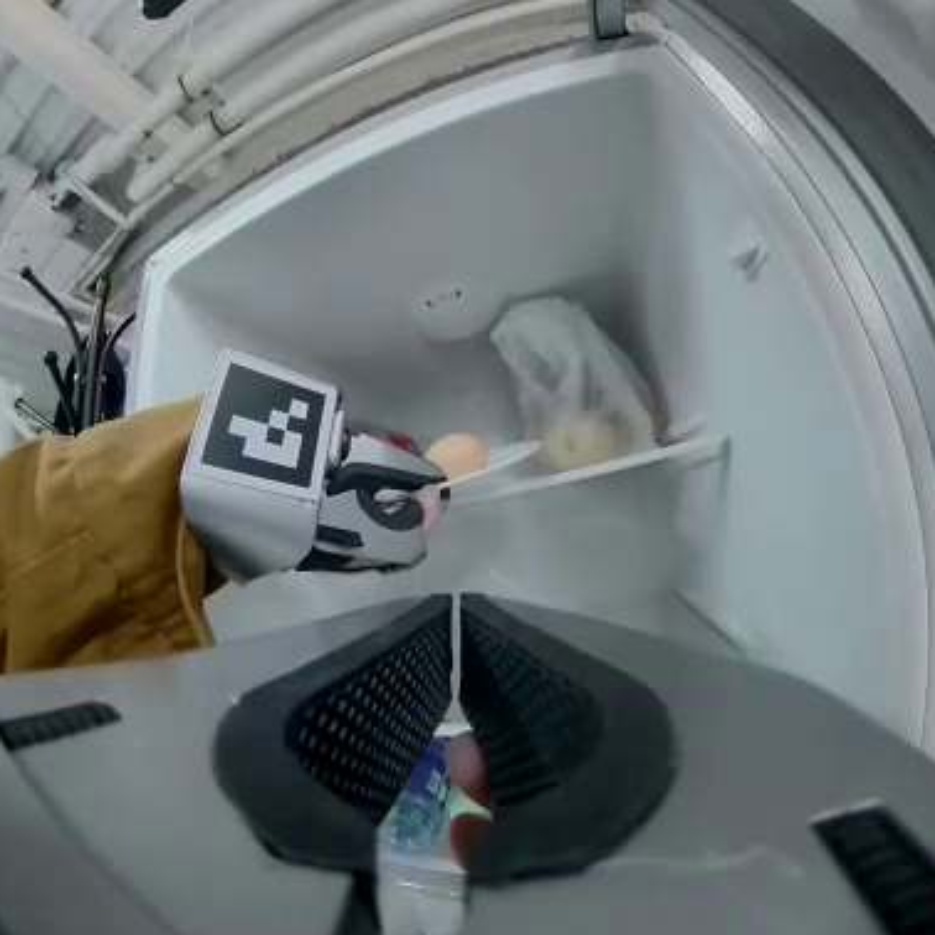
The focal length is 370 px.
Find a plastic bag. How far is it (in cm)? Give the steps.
Position in the image: (584, 397)
Opposite edges: (548, 300), (604, 458)
Apparent size = √((604 − 548)² + (458 − 300)²) = 168 px
Actual size ≈ 18.0 cm
Depth = focal length × actual size ÷ apparent size = 370 × 18.0 ÷ 168 = 39.6 cm
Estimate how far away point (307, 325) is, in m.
0.385
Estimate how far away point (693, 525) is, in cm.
36.4
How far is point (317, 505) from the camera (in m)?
0.142
